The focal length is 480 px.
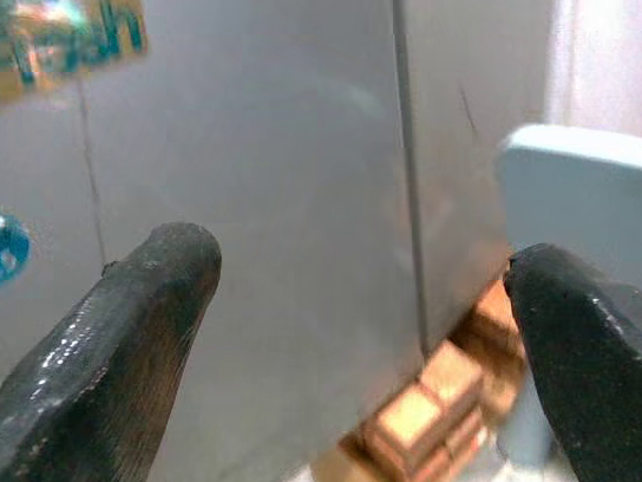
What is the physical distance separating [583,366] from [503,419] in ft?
2.881

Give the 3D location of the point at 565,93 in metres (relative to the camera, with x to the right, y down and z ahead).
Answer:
(0.400, -0.241, 0.767)

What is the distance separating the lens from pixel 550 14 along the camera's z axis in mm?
728

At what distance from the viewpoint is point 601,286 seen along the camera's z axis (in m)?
0.075

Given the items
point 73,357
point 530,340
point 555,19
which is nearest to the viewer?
point 73,357

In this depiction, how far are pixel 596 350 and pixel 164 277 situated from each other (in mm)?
68

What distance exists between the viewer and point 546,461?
2.664 ft

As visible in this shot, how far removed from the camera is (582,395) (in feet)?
0.246

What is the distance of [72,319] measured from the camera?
0.063m

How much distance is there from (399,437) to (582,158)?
0.521 metres

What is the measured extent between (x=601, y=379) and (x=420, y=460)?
2.611 ft

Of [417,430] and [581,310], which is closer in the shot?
[581,310]

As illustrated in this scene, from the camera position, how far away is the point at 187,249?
8.9 centimetres

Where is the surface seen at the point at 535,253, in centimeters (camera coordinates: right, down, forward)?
(4.3, 0.2, 9.4)

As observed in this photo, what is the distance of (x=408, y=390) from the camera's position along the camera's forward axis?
2.584 feet

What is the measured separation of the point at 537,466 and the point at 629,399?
892 mm

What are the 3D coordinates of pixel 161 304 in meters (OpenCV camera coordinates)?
(-0.025, 0.010, 0.073)

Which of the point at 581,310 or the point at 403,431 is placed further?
the point at 403,431

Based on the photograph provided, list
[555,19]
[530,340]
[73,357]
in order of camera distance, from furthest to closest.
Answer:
[555,19]
[530,340]
[73,357]

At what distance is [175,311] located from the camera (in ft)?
0.256

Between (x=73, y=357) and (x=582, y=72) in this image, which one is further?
(x=582, y=72)

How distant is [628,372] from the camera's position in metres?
0.065
